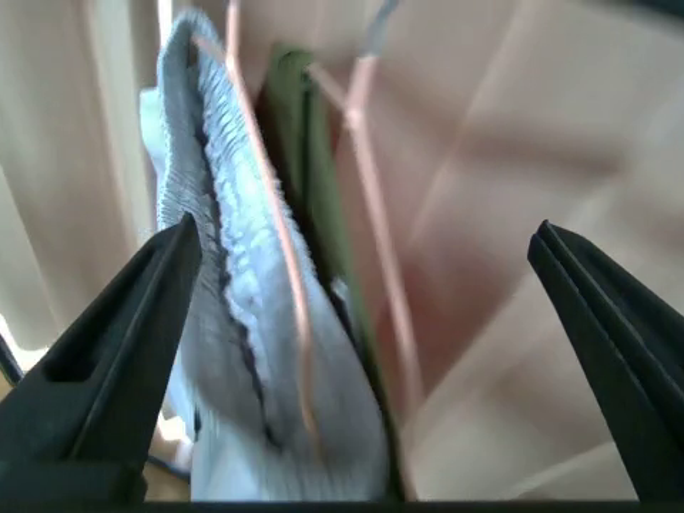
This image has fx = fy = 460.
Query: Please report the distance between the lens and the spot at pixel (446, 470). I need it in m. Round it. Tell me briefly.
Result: The distance between the lens and the spot at pixel (446, 470) is 0.90 m.
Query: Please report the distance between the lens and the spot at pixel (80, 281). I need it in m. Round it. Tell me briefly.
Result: The distance between the lens and the spot at pixel (80, 281) is 0.80 m.
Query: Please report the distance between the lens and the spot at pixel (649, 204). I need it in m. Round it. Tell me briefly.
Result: The distance between the lens and the spot at pixel (649, 204) is 0.38 m.
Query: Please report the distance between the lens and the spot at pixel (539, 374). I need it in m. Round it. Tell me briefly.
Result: The distance between the lens and the spot at pixel (539, 374) is 0.59 m.
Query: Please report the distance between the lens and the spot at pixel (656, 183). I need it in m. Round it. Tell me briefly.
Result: The distance between the lens and the spot at pixel (656, 183) is 0.37 m.
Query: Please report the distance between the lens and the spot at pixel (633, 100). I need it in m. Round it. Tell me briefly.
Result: The distance between the lens and the spot at pixel (633, 100) is 0.32 m.
